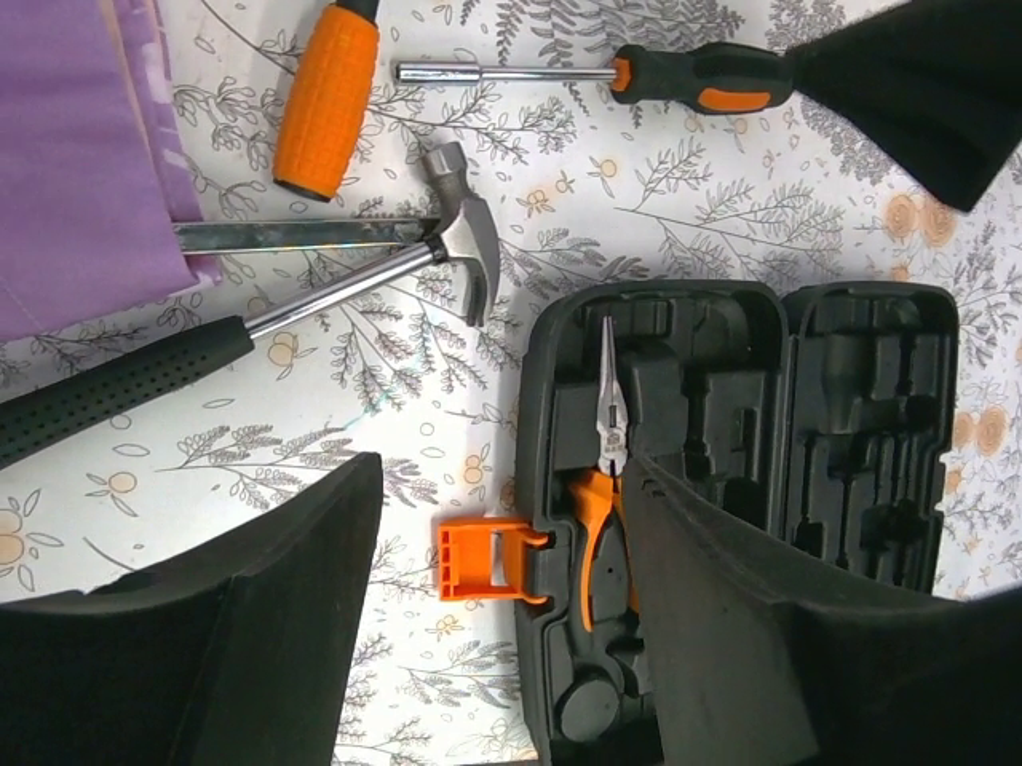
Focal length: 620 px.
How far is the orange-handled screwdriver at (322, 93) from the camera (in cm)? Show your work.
Physical size: about 2.5 cm
Edge pixels: (295, 85), (366, 106)
Size in the image = sqrt((366 - 295)^2 + (106 - 85)^2) = 74 px
Distance = focal length * physical size / size in the image = 620 * 2.5 / 74 = 20.9 cm
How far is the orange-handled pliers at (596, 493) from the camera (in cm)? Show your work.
Physical size: about 14.7 cm
Edge pixels: (586, 629), (611, 317)
Size in the image = sqrt((611 - 586)^2 + (629 - 317)^2) = 313 px
Distance = focal length * physical size / size in the image = 620 * 14.7 / 313 = 29.1 cm
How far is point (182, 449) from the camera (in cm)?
23.3
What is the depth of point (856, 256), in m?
0.380
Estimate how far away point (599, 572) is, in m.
0.300
